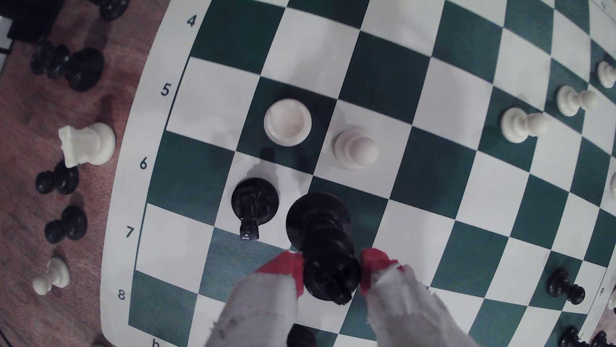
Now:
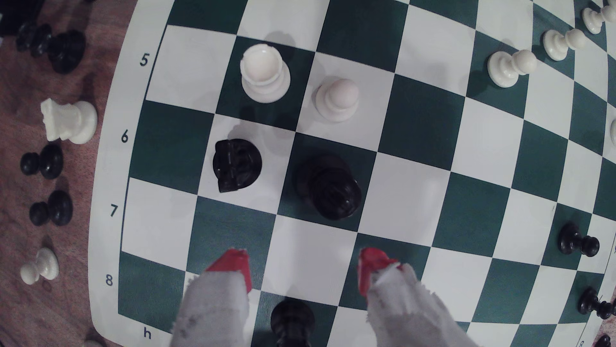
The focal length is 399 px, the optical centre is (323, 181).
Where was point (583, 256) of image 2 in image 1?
[569, 302]
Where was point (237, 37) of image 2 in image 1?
[260, 77]
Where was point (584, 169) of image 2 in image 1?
[581, 220]
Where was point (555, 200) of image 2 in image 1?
[550, 248]
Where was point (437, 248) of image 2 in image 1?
[435, 288]
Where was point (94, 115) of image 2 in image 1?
[112, 138]
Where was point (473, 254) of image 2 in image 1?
[467, 295]
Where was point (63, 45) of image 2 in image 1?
[80, 63]
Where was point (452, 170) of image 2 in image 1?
[457, 218]
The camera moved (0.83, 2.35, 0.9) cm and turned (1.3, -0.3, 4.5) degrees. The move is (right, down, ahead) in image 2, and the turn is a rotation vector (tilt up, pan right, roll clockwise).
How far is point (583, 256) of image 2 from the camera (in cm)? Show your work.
In image 1: (569, 302)
Lens distortion: too large to triangulate
Estimated depth ≈ 19.4 cm
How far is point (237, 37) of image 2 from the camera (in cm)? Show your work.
In image 1: (260, 77)
Lens distortion: too large to triangulate
Estimated depth ≈ 16.6 cm
